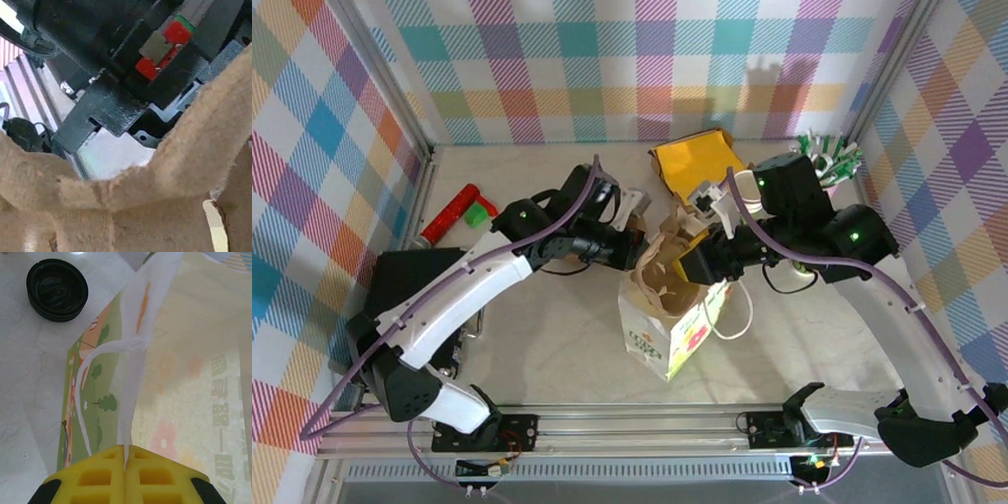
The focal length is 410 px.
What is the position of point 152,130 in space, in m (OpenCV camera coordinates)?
(0.011, 0.002, 0.167)

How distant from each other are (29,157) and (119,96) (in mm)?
68

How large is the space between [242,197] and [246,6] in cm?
8.4

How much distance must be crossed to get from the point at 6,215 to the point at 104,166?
47.6 centimetres

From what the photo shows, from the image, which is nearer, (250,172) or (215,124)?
(215,124)

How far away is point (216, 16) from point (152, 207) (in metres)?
0.081

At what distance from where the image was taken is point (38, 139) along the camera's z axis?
52.5cm

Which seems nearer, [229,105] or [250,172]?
[229,105]

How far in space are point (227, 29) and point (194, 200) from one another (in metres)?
0.076

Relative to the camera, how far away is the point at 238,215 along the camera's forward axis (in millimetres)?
96

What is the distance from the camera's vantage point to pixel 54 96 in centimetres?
70.8

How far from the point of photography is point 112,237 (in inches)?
2.48

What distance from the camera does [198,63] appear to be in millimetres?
116

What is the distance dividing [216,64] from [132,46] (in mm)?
28

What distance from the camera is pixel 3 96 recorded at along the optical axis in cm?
77.8

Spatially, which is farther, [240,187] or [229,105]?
[240,187]

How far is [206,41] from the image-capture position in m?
0.117

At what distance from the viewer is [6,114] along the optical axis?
2.459 feet

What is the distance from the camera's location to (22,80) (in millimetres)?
773

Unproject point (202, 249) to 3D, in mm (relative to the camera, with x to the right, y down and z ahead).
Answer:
(12, 20, 65)

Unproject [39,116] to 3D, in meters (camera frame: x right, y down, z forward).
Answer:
(-0.144, -0.015, 0.703)
